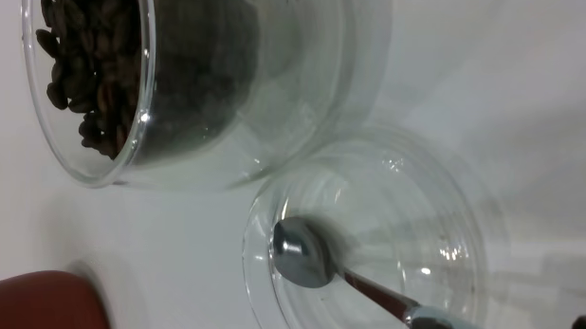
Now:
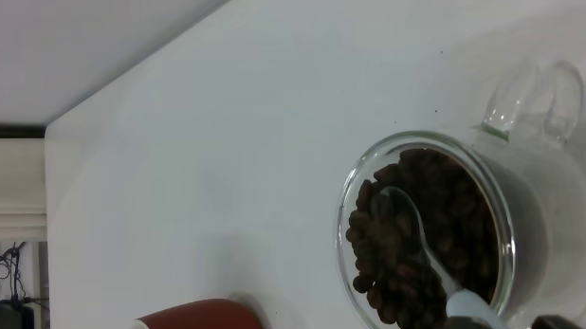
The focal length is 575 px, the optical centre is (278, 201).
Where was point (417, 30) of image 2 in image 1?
out of view
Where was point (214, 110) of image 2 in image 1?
[20, 62]
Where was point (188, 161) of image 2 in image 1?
[10, 133]
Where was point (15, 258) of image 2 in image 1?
out of view
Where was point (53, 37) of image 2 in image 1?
out of view
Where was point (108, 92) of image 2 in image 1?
out of view
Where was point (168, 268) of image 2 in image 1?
[15, 265]
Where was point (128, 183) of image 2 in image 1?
out of view
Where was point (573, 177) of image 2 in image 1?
out of view
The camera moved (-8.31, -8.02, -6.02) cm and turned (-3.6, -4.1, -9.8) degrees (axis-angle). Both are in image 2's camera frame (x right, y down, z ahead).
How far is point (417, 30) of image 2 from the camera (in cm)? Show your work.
Match in image 1: out of view, so can't triangulate
Depth ≈ 31.4 cm
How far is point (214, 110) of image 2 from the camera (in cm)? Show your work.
Match in image 1: (20, 62)
Lens distortion: small
With the camera's turn undone = (20, 62) rotated by (3.6, 4.1, 9.8) degrees = (93, -11)
Parallax in x = 93 − 214 = -121 px
Pixels from centre = 93 − 278 = -185 px
Depth = (focal length × move right − pixels from centre × move ahead) ÷ parallax = (575 × (-8.31) − (-185) × (-6.02)) ÷ (-121) = (-4778.25 − 1113.7) ÷ (-121) = -5891.95 ÷ (-121) = 48.7 cm
